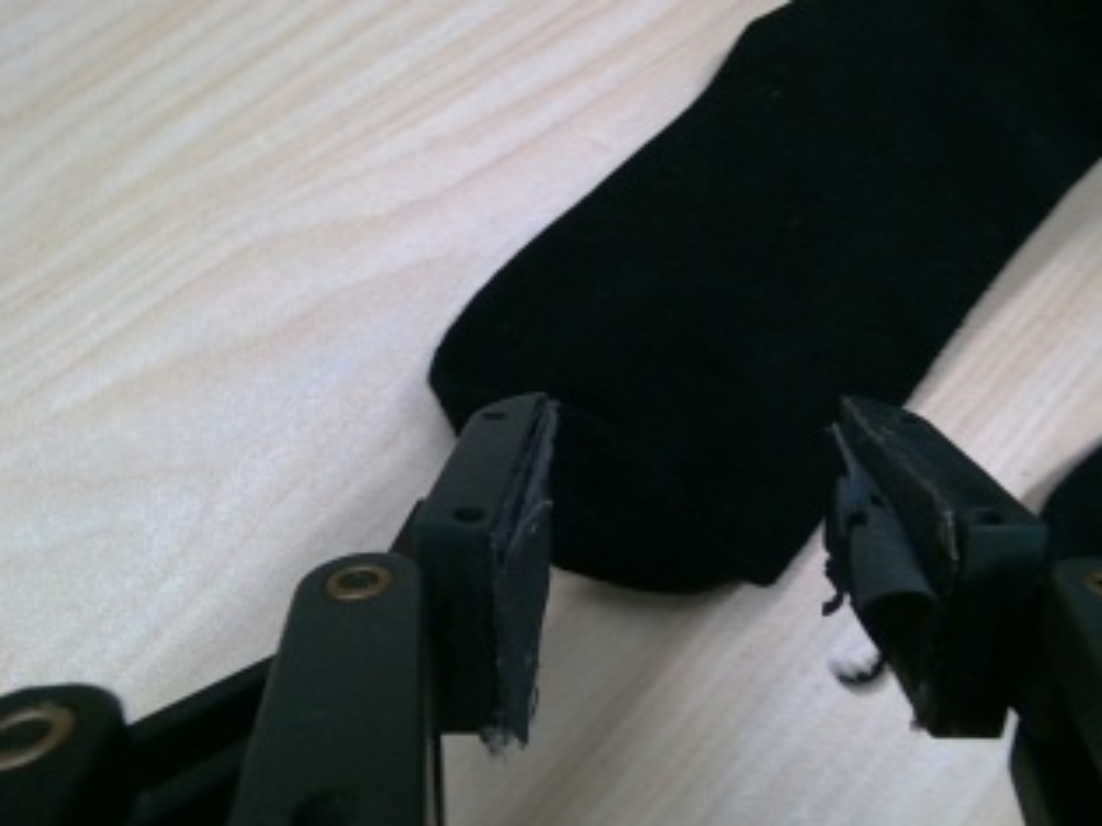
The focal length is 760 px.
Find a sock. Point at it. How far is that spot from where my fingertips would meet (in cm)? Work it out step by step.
Where the fingertips would meet: at (691, 470), depth ≈ 11.4 cm
Sock: at (753, 285), depth ≈ 14.3 cm
Ahead = object depth − fingertip depth = 14.3 − 11.4 = 2.9 cm
Right of the fingertips ≈ 1.4 cm
Down from the fingertips ≈ -3.3 cm
Total distance = √(ahead² + right² + down²) = √(2.9² + 1.4² + (-3.3)²) = 4.6 cm
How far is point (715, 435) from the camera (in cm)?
12.8
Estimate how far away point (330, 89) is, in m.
0.15
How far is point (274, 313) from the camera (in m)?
0.14
